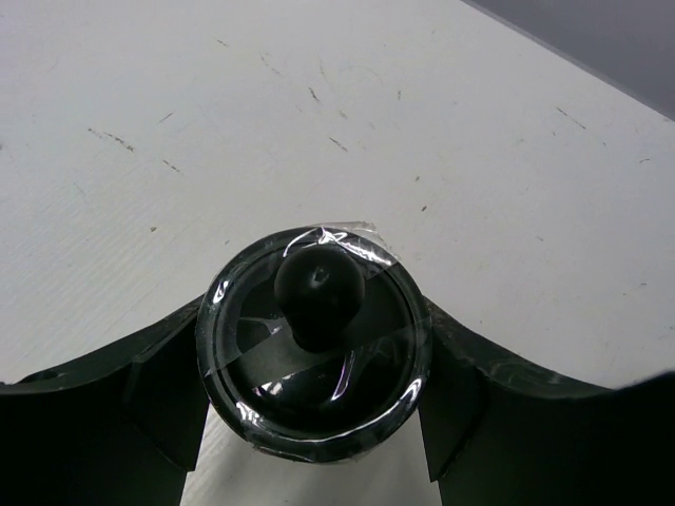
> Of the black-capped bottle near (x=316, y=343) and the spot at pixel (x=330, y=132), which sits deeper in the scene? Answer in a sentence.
The spot at pixel (x=330, y=132), it's more distant.
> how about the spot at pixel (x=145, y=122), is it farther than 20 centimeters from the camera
yes
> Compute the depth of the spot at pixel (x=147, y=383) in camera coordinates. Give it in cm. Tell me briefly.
About 9 centimeters.
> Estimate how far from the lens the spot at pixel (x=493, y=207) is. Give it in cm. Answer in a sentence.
That's 26 centimeters.
